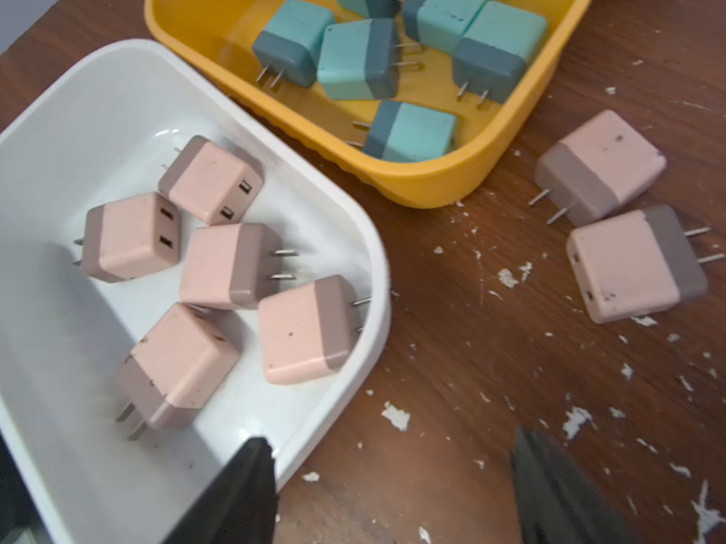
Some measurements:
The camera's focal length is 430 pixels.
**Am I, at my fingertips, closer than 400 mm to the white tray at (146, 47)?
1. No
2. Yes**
2

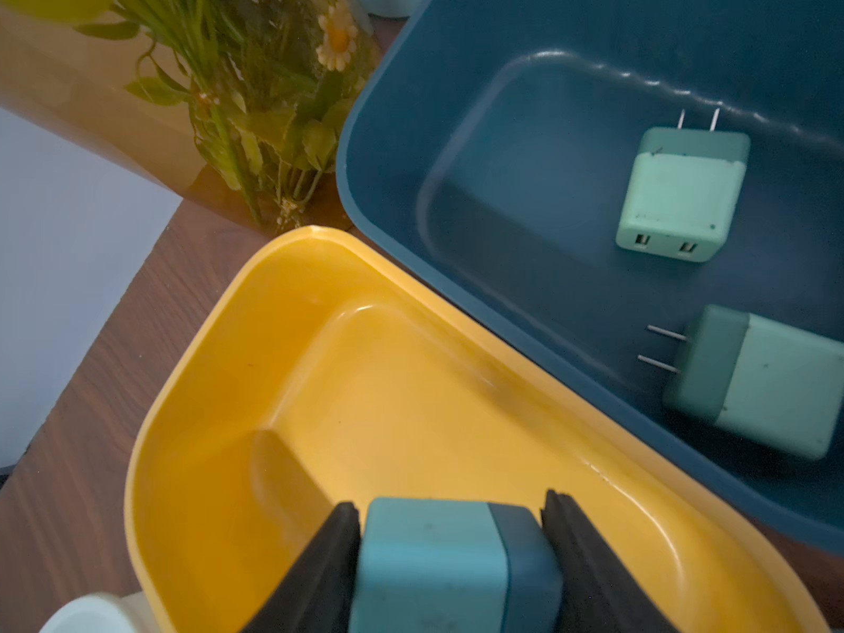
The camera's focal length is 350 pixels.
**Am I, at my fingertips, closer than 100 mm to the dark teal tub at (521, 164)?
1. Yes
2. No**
2

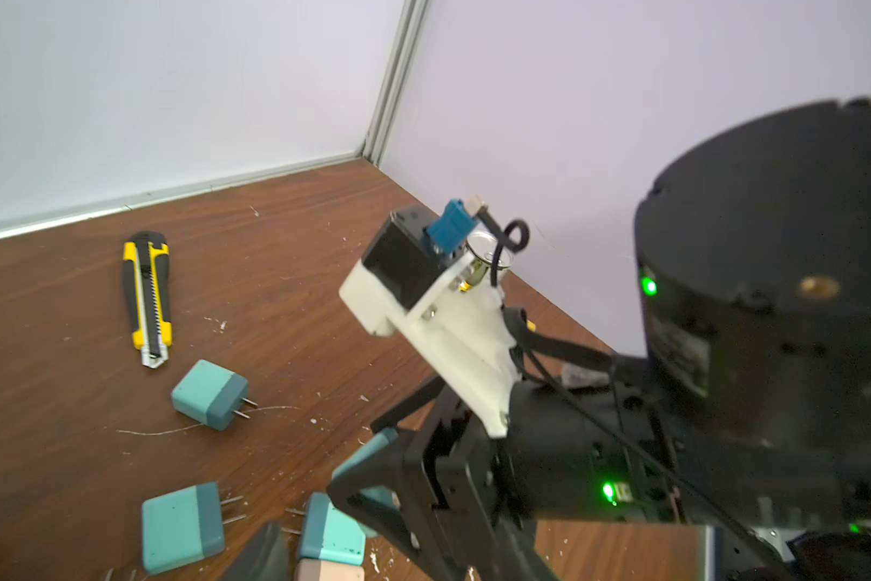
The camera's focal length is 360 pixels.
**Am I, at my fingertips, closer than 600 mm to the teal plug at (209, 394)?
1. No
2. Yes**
2

